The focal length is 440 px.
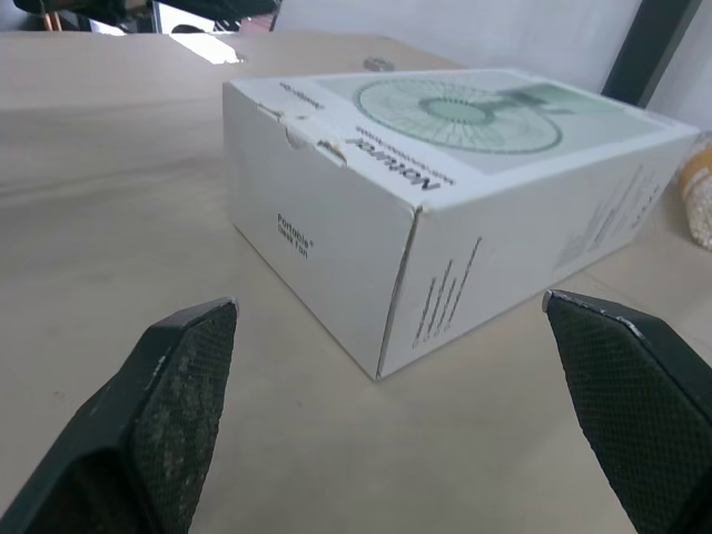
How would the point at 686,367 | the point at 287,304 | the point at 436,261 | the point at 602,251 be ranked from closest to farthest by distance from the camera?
1. the point at 686,367
2. the point at 436,261
3. the point at 287,304
4. the point at 602,251

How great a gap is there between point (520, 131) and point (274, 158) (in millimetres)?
125

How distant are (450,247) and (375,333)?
1.74 inches

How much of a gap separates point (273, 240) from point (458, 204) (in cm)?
10.9

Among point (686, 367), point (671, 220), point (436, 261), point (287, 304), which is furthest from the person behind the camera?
point (671, 220)

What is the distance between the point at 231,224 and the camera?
262mm

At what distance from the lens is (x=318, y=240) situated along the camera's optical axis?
18.7 cm

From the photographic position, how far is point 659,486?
0.211 ft

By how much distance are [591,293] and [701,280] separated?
0.090 metres

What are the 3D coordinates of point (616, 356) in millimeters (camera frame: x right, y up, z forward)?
(46, -15, 74)

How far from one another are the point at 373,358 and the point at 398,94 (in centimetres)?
15.1

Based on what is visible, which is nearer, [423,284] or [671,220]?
[423,284]

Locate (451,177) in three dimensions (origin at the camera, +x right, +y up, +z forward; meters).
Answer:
(0.036, 0.034, 0.160)

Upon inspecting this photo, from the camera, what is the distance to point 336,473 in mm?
149

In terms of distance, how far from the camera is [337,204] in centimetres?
16.9

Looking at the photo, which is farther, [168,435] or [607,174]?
[607,174]

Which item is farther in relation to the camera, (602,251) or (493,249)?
(602,251)

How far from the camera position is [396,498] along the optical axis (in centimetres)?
14.4

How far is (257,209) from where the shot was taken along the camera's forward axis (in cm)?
22.8

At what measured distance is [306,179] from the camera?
0.600ft

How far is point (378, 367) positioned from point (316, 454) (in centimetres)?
4.3

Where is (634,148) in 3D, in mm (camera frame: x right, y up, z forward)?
(148, 64, 226)

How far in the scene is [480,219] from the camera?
160 millimetres
